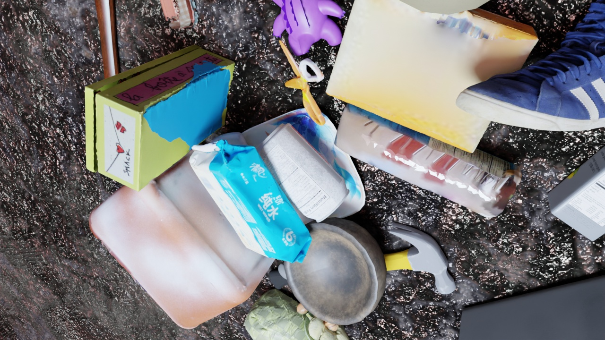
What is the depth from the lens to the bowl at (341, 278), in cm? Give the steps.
Opposite edges: (336, 217), (336, 324)
True size across the view ≈ 16.4 cm
Apparent size = 324 − 217 = 107 px
Focal length ≈ 430 px
Depth = focal length × true size ÷ apparent size = 430 × 16.4 ÷ 107 = 65.9 cm
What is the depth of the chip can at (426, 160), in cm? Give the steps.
Opposite edges: (340, 117), (512, 195)
True size across the view ≈ 24.4 cm
Apparent size = √((512 − 340)² + (195 − 117)²) = 189 px
Depth = focal length × true size ÷ apparent size = 430 × 24.4 ÷ 189 = 55.5 cm
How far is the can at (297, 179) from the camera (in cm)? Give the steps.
Opposite edges: (266, 137), (336, 209)
True size across the view ≈ 14.4 cm
Apparent size = √((336 − 266)² + (209 − 137)²) = 100 px
Depth = focal length × true size ÷ apparent size = 430 × 14.4 ÷ 100 = 61.9 cm
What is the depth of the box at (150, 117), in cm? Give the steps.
Opposite edges: (85, 135), (231, 79)
True size across the view ≈ 21.4 cm
Apparent size = √((231 − 85)² + (135 − 79)²) = 156 px
Depth = focal length × true size ÷ apparent size = 430 × 21.4 ÷ 156 = 59.0 cm
